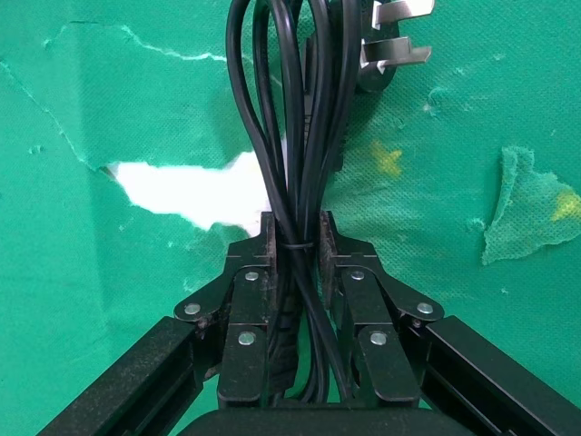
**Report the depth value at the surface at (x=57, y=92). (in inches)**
8.2

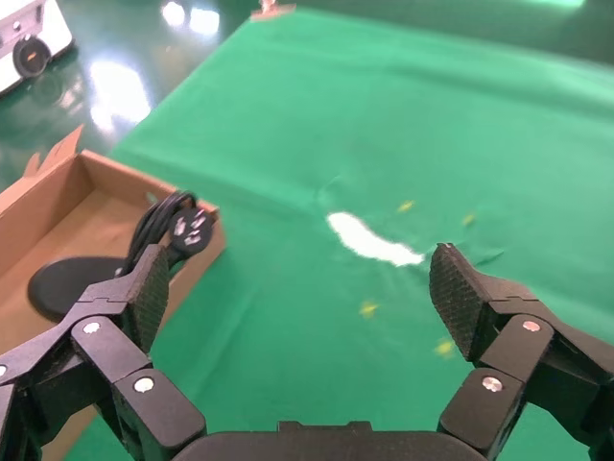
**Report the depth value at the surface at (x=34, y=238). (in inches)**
15.6

